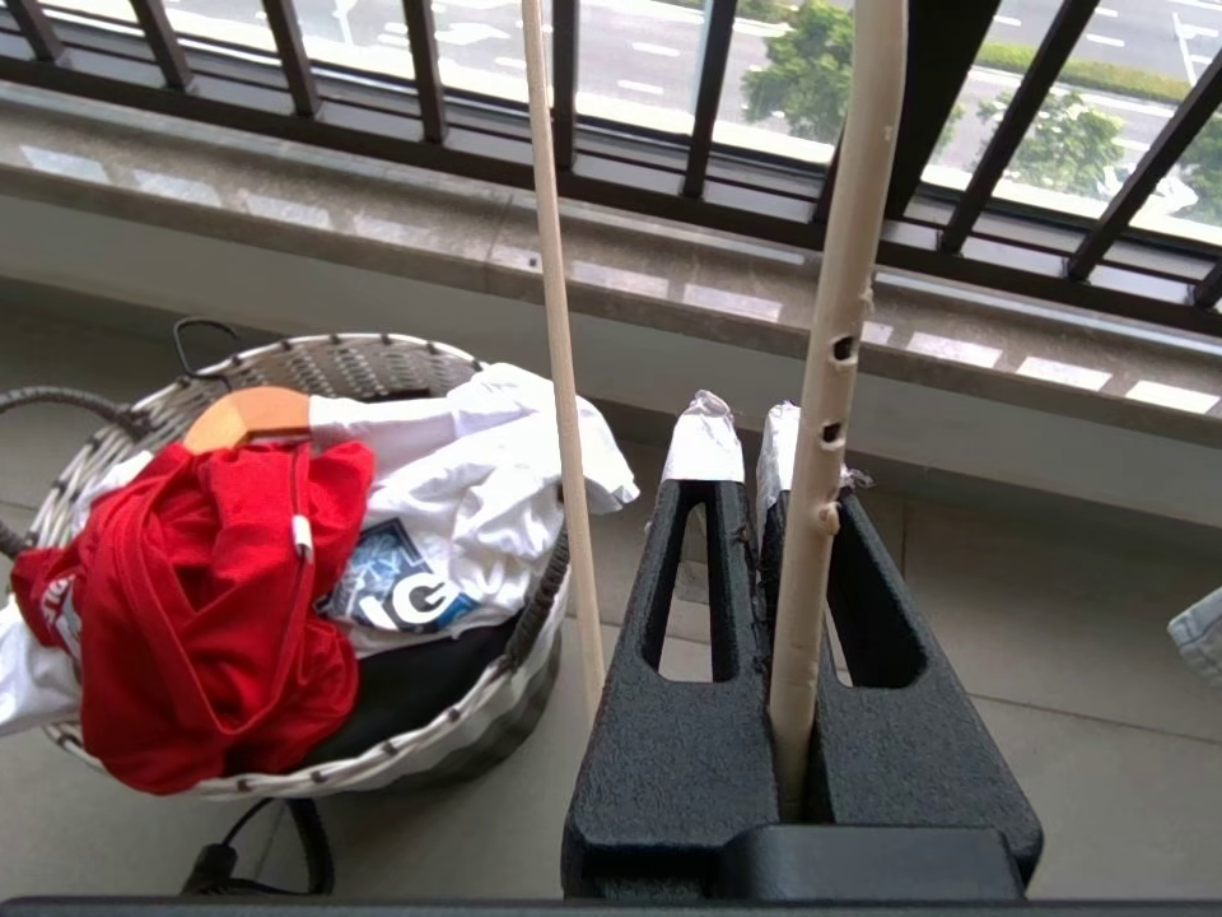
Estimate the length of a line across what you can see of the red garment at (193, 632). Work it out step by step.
Physical span ~ 19.7 cm
Endpoints: (191, 453), (195, 782)
Span in pixels = sqrt((195 - 191)**2 + (782 - 453)**2) = 329 px
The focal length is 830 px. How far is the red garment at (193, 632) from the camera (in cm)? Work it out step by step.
Depth = focal length * physical span / span in pixels = 830 * 19.7 / 329 = 49.7 cm
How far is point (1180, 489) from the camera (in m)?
0.894
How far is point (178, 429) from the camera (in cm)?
63.4
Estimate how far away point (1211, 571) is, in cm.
99.9
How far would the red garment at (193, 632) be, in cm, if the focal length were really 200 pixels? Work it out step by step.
Depth = focal length * physical span / span in pixels = 200 * 19.7 / 329 = 12.0 cm
